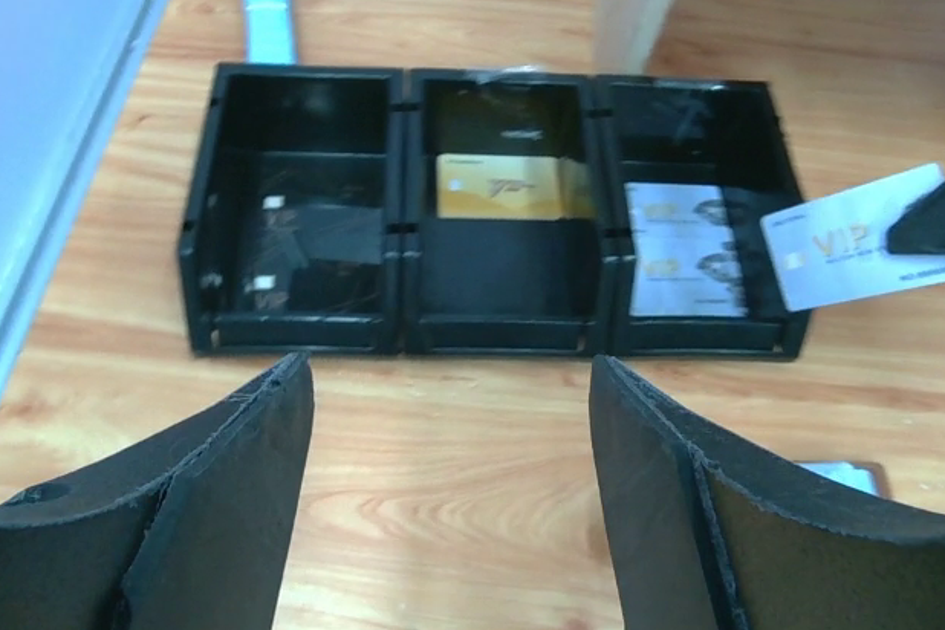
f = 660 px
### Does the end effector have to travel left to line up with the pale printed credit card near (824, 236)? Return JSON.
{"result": false}

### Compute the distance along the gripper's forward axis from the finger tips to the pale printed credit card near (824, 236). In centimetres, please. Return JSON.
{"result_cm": 15.1}

